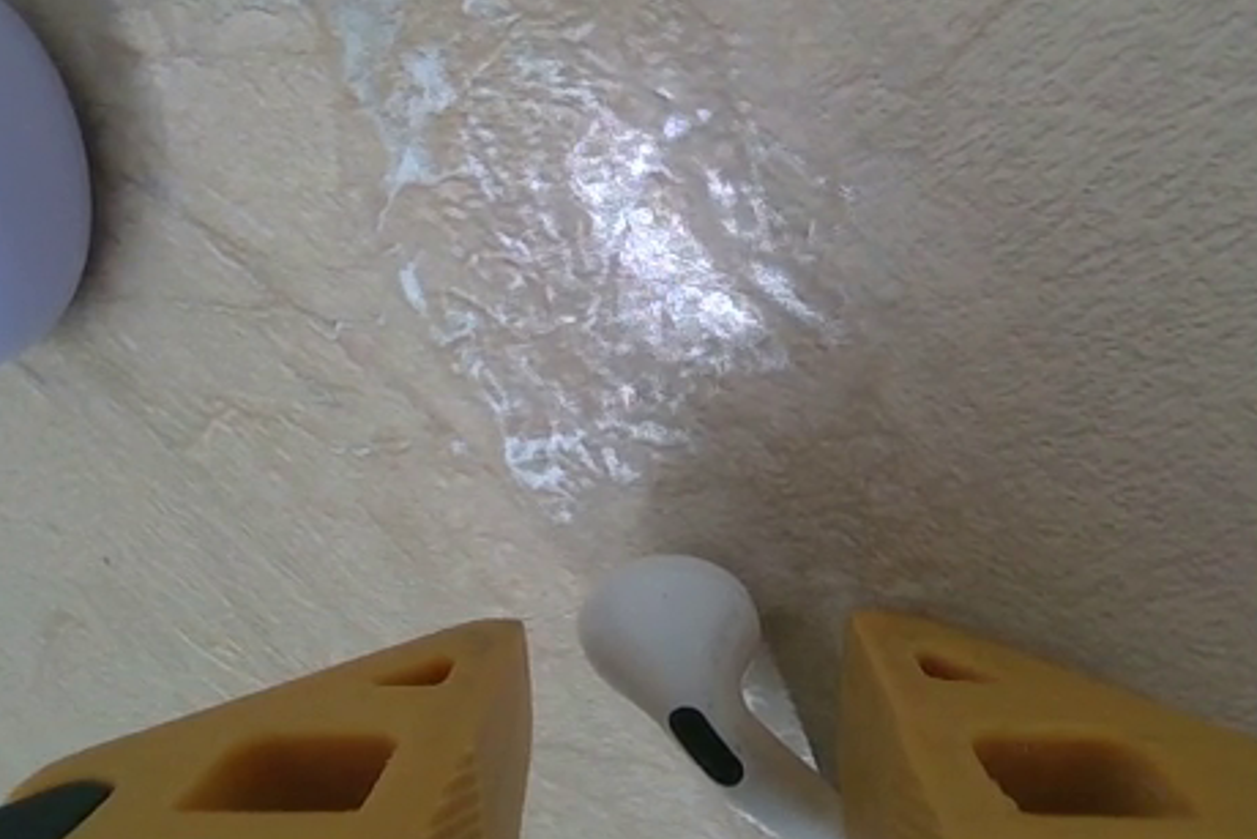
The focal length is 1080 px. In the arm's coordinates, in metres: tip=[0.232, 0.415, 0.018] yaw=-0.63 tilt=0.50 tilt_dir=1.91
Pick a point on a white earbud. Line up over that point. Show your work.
White earbud: at (681, 679)
Where the gripper would land: (687, 665)
Offset right in the image ≈ 0.003 m
Offset up in the image ≈ 0.003 m
Image right, in the arm's axes = (cos(yaw), sin(yaw)) = (cos(-0.63), sin(-0.63)) = (0.808, -0.589)
Image up, in the arm's axes = (-sin(yaw), cos(yaw)) = (0.589, 0.808)
Move = offset right × image right + offset up × image up = 0.003 × (0.808, -0.589) + 0.003 × (0.589, 0.808) = (0.004, 0.001) m
Target = tip + move = (0.232, 0.415) + (0.004, 0.001) = (0.236, 0.416) m
Distance to move = √(0.004² + 0.001²) = 0.004 m
Already lined up (within 0.02 m)? 0.004 < 0.02, so yes
